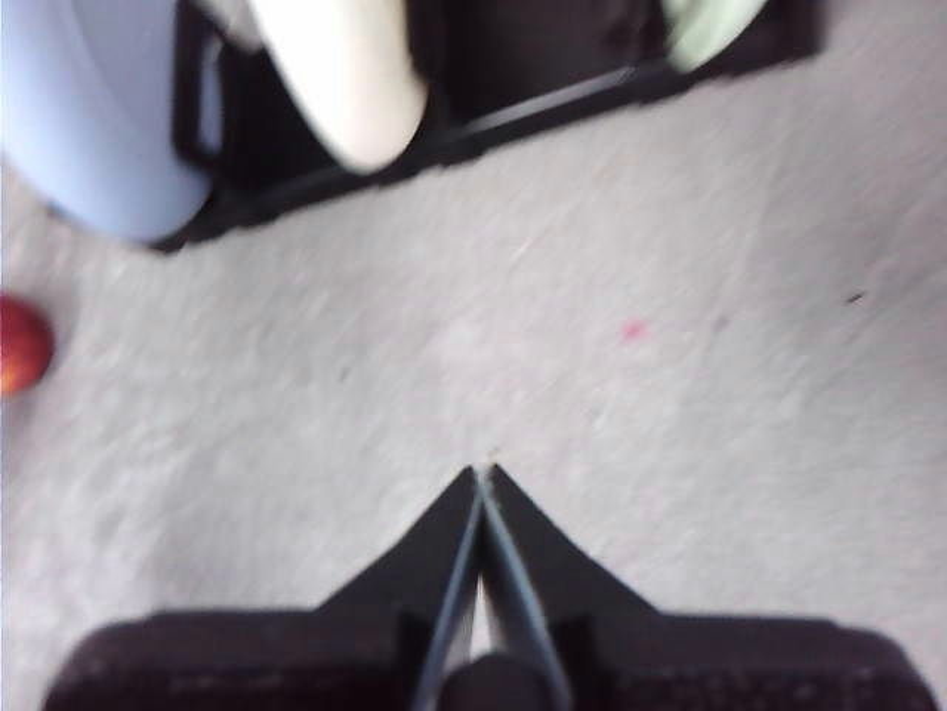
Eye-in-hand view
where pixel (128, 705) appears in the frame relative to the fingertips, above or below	below
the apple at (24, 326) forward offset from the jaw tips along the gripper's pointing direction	12.3 inches
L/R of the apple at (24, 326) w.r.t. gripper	left
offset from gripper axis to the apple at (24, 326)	left by 12.2 inches, down by 2.9 inches
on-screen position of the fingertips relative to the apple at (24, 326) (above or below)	below
